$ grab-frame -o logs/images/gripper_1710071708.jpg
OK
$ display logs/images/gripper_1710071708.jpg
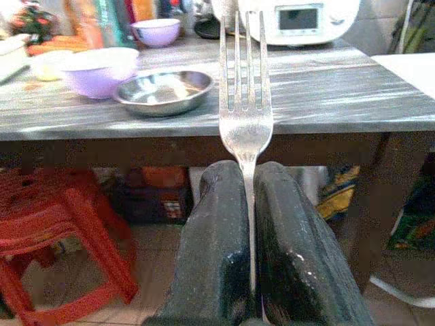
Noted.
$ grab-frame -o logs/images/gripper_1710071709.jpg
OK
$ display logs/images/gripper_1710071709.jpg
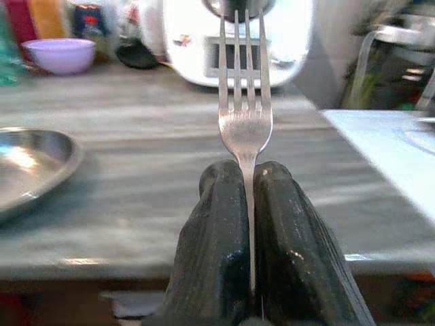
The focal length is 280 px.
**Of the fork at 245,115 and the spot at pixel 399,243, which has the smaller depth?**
The closer one is the fork at 245,115.

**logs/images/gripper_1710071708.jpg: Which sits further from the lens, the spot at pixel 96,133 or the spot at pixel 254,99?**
The spot at pixel 96,133.

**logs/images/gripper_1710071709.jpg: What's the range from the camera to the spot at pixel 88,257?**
Its depth is about 20.0 cm.

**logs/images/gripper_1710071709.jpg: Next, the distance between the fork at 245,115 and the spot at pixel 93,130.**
Best guess: 31.4 cm.

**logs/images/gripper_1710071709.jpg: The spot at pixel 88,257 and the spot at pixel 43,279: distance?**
That's roughly 3.8 cm.

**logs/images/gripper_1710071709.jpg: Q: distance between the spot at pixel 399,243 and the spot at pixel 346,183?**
Somewhere around 8.0 cm.

